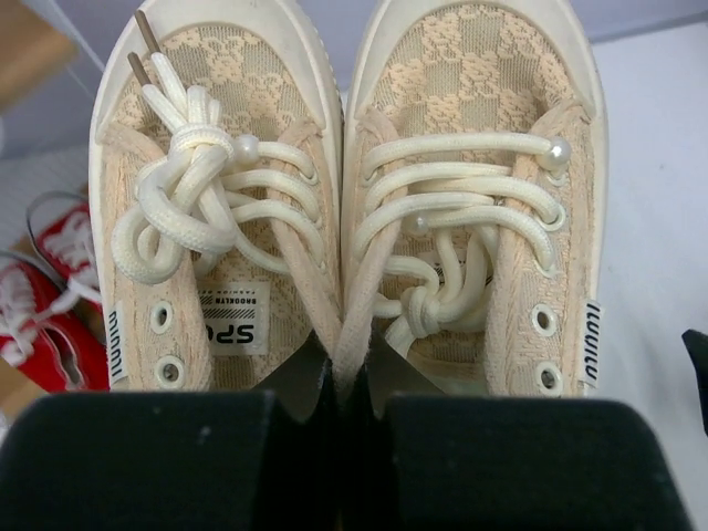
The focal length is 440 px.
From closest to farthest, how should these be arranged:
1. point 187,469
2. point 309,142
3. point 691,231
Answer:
point 187,469
point 309,142
point 691,231

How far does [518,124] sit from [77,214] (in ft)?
1.688

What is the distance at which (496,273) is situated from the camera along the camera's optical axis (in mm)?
123

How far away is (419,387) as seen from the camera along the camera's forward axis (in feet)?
0.276

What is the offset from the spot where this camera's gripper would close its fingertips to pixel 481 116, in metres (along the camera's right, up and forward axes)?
(0.050, 0.074, 0.009)

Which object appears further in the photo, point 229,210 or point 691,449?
point 691,449

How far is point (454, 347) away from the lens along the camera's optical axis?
14.3 cm

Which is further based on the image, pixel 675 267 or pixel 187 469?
pixel 675 267

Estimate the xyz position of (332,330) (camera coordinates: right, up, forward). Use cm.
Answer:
(-0.6, -1.6, 11.2)

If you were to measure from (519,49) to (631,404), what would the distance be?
0.354 metres

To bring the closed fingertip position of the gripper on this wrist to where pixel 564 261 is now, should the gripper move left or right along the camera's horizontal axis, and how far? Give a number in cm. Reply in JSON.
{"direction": "right", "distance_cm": 6.4}

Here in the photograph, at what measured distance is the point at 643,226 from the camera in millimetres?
446

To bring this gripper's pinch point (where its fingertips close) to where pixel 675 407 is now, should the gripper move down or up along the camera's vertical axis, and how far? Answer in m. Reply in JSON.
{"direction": "down", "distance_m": 0.103}

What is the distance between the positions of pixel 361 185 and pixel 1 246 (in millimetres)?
572

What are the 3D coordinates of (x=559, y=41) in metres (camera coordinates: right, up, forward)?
(0.070, 0.077, 0.147)

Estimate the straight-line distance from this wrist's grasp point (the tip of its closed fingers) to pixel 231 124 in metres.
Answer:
0.082

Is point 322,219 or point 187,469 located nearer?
point 187,469

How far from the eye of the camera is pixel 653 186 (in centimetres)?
46.5

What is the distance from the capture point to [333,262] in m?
0.132

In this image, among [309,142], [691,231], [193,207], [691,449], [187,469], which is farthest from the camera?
[691,231]

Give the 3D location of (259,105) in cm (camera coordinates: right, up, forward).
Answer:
(-3.5, 5.9, 15.8)

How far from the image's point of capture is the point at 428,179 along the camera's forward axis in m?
0.129

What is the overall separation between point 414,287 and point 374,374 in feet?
0.182

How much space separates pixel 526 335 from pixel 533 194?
0.040m

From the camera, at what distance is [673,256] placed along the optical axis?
42.9cm

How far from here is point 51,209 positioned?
53.2 centimetres

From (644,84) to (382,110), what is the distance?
53.6 centimetres
